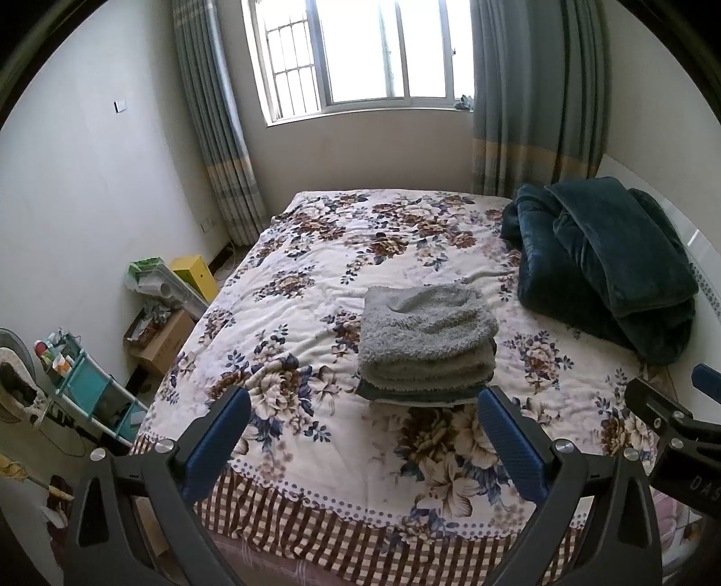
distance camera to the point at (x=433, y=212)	53 inches.
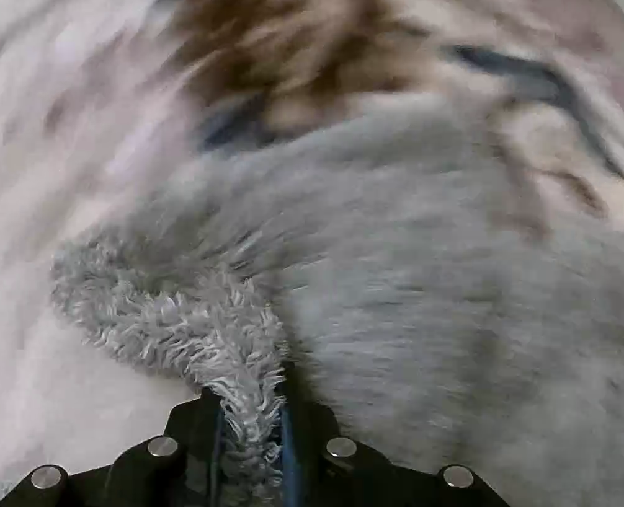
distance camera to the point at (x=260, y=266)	5 inches.
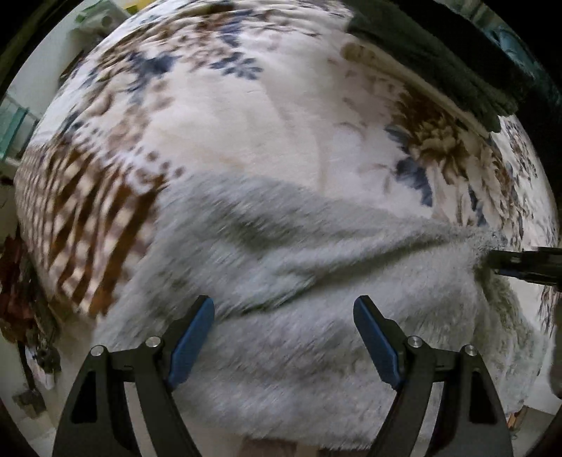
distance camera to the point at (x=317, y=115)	7 inches.
